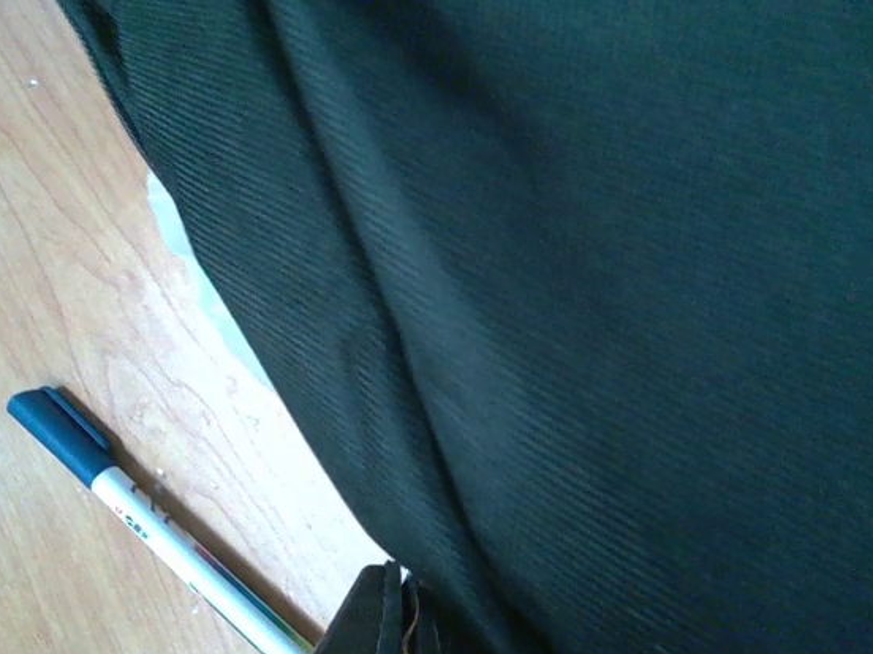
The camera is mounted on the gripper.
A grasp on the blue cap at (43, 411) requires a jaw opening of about 14 millimeters.
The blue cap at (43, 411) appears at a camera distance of 195 millimeters.
